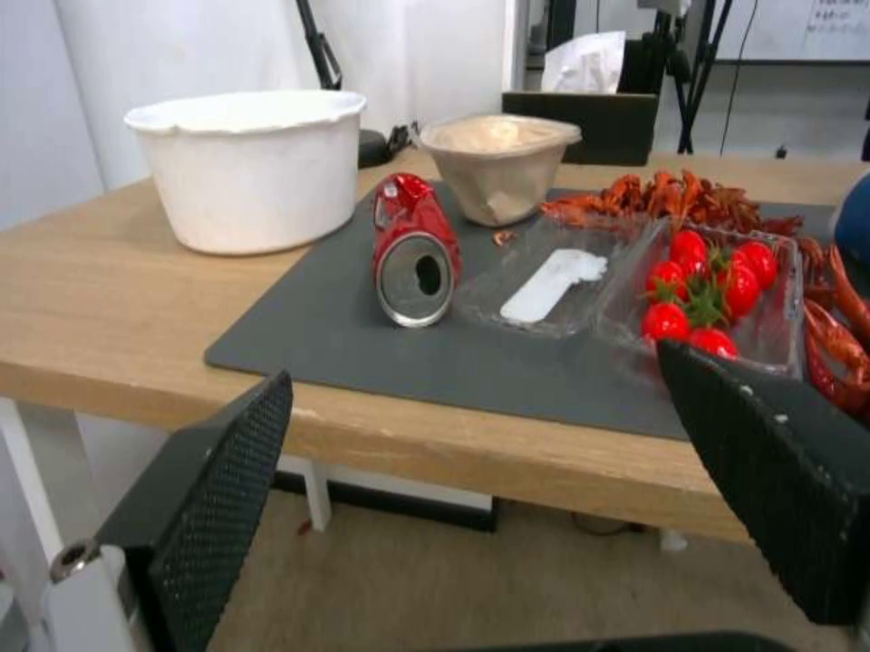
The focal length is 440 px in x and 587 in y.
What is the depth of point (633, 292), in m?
0.306
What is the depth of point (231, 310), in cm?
34.2
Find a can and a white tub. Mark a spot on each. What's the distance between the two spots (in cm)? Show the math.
Can: pixel (418, 263), depth ≈ 30.0 cm
White tub: pixel (255, 168), depth ≈ 37.7 cm
Offset across the image ≈ 15.9 cm
Depth offset = 37.7 − 30.0 = 7.7 cm
Straight-line distance = √(offset across the image² + depth offset²) = √(15.9² + 7.7²) = 17.7 cm
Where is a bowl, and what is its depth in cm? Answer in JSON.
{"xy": [497, 161], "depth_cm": 40.8}
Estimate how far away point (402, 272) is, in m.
0.301
